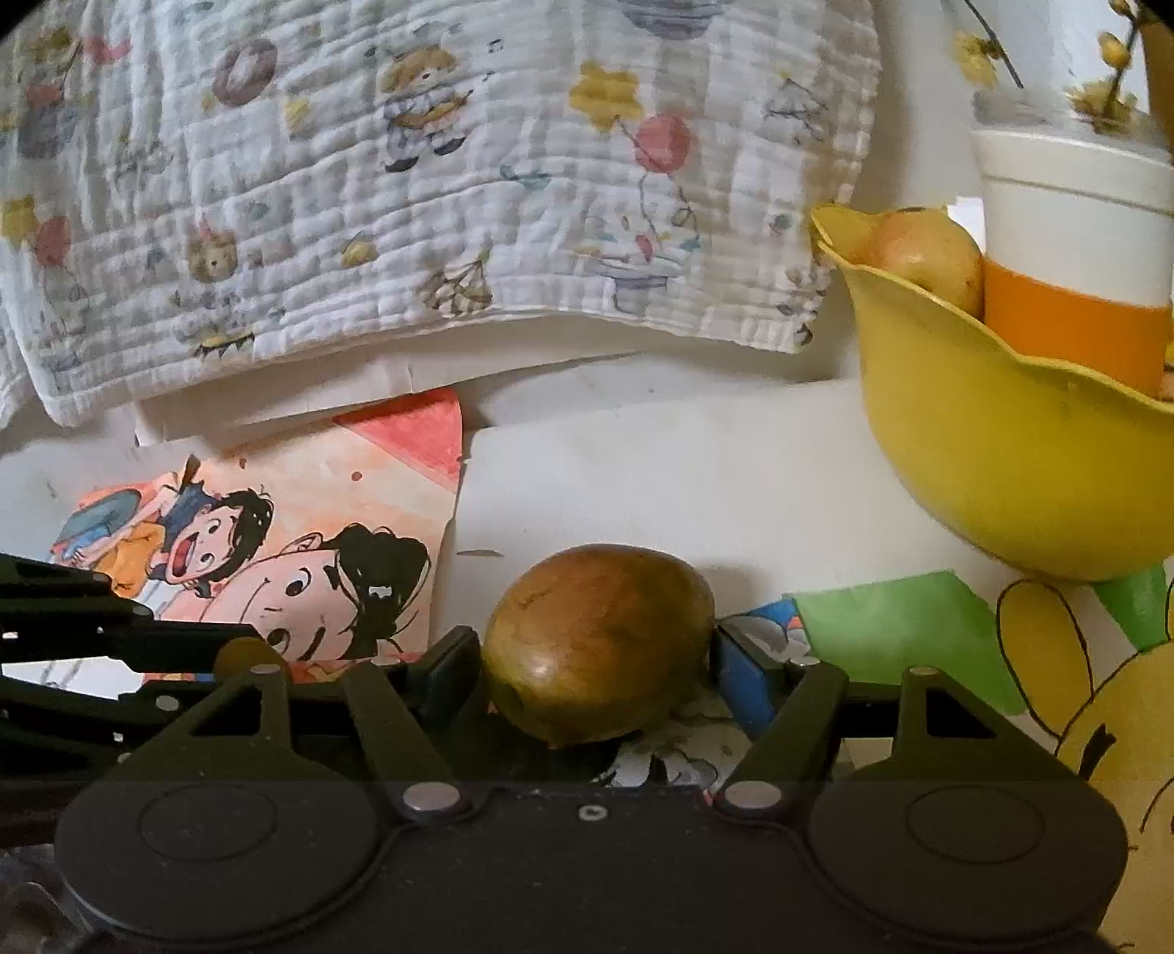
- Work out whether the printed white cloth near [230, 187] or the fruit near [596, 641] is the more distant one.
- The printed white cloth
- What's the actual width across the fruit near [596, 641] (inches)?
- 2.2 in
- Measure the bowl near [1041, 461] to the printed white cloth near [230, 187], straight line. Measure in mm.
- 329 mm
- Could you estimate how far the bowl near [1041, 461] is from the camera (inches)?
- 4.6 in
